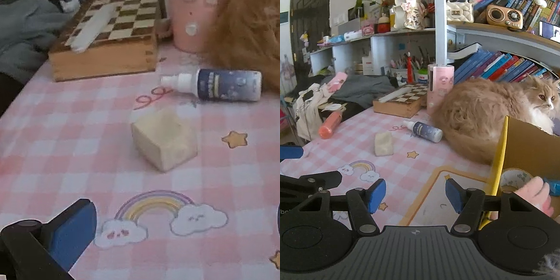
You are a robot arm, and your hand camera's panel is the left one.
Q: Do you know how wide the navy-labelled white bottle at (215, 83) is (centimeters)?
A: About 3.7 cm.
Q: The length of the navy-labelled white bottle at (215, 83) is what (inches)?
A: About 4.6 in.
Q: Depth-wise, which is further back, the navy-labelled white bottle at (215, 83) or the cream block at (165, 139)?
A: The navy-labelled white bottle.
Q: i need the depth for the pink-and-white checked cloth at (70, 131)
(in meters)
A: About 0.388 m.
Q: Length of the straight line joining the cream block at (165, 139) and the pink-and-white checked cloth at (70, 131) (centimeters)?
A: About 13.1 cm.
